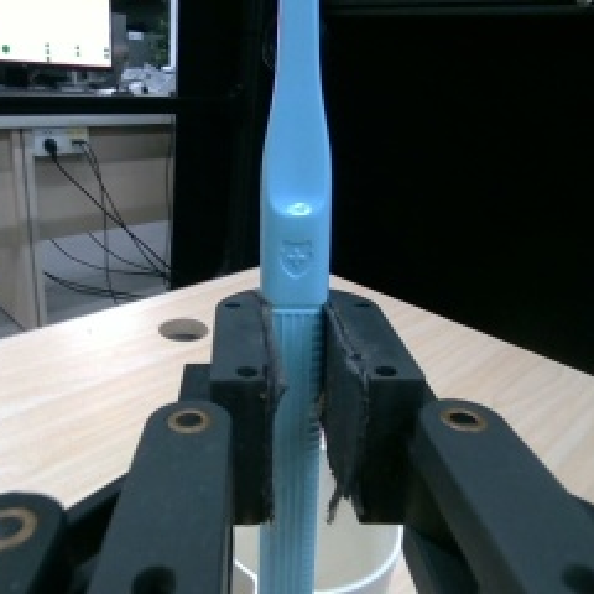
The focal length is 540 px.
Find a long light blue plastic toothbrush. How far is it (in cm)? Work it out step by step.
Pixel: (295, 164)
Edges: (266, 297), (325, 297)
Size in pixels = 325 − 266 = 59 px
Physical size ≈ 1.1 cm
Distance from the camera = focal length × physical size ÷ size in pixels = 540 × 1.1 ÷ 59 = 10.1 cm
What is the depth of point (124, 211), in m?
1.68
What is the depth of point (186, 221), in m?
1.42
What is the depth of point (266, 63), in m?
1.25
